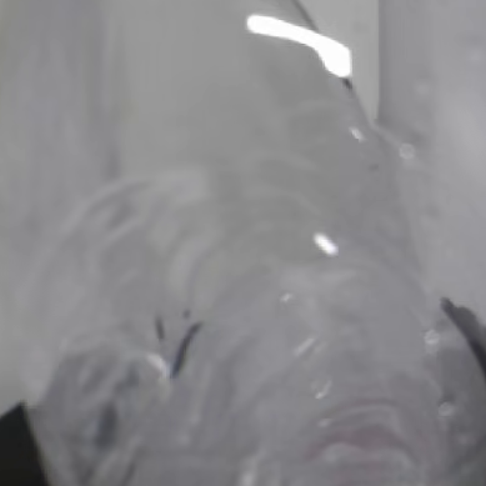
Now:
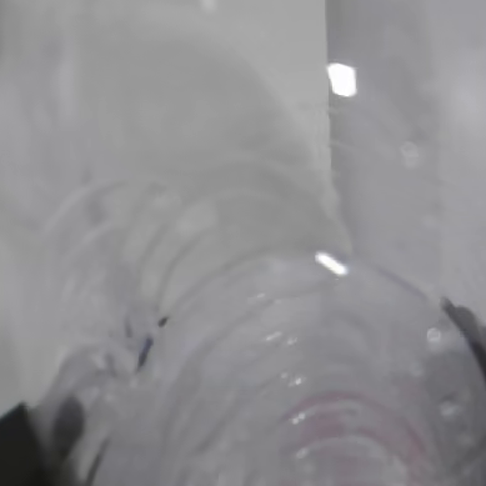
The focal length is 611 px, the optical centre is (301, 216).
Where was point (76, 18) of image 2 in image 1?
[153, 97]
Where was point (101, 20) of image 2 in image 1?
[175, 101]
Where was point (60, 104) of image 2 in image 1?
[129, 173]
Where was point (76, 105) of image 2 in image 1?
[144, 176]
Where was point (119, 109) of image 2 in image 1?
[181, 182]
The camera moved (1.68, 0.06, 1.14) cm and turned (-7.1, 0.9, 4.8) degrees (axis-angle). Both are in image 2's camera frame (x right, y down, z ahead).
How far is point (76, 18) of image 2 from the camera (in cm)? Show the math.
In image 1: (153, 97)
Lens distortion: small
Corrected for the turn = (153, 97) rotated by (7.1, -0.9, -4.8) degrees = (125, 29)
Shift in x = 125 − 76 = 49 px
Pixels from centre = 125 − 301 = -176 px
Depth = (focal length × move right − pixels from centre × move ahead) ÷ shift = (611 × 1.68 − (-176) × 1.14) ÷ 49 = (1026.48 − (-200.64)) ÷ 49 = 1227.12 ÷ 49 = 25.0 cm
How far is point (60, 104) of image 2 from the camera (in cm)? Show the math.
In image 1: (129, 173)
Lens distortion: small
Corrected for the turn = (129, 173) rotated by (7.1, -0.9, -4.8) degrees = (110, 111)
Shift in x = 110 − 60 = 50 px
Pixels from centre = 110 − 301 = -191 px
Depth = (focal length × move right − pixels from centre × move ahead) ÷ shift = (611 × 1.68 − (-191) × 1.14) ÷ 50 = (1026.48 − (-217.74)) ÷ 50 = 1244.22 ÷ 50 = 24.9 cm
